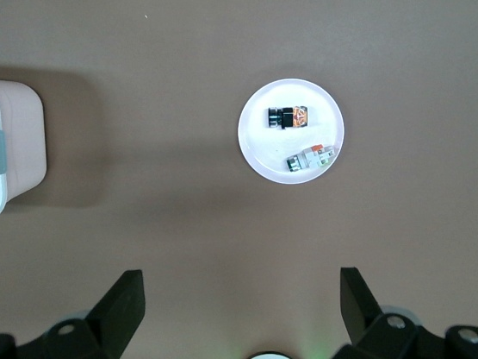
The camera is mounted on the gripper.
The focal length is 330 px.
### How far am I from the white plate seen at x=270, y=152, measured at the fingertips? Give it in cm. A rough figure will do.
44cm

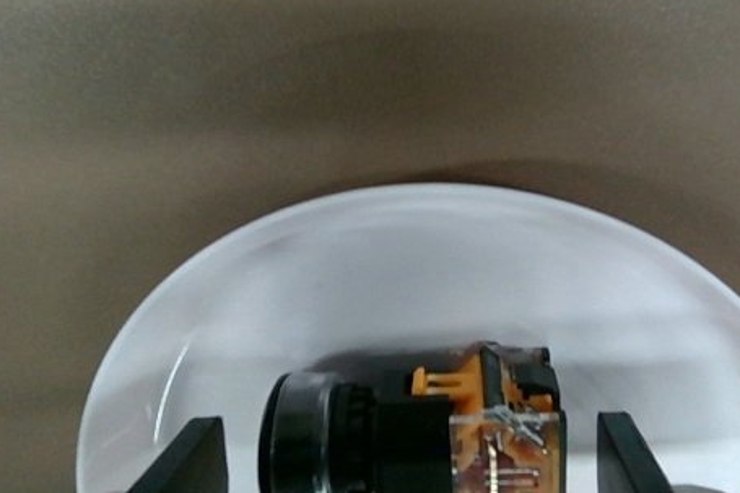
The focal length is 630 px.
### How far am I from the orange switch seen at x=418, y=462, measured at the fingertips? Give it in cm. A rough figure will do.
3cm

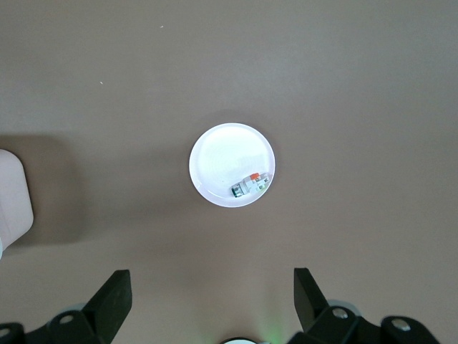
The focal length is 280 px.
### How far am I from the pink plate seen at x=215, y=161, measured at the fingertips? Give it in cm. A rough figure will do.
45cm

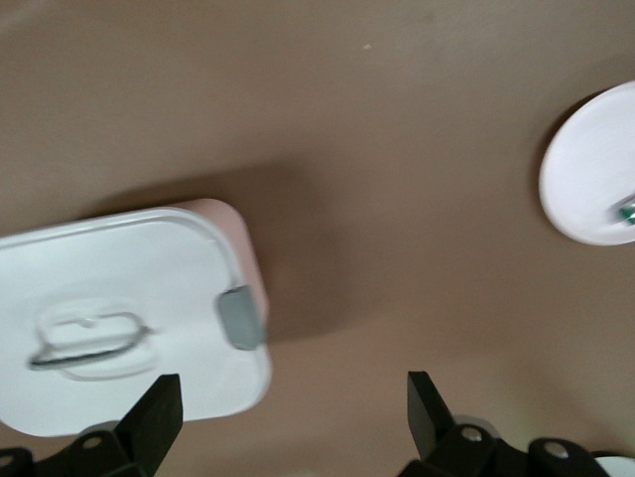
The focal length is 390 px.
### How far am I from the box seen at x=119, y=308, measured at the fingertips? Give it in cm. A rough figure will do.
28cm

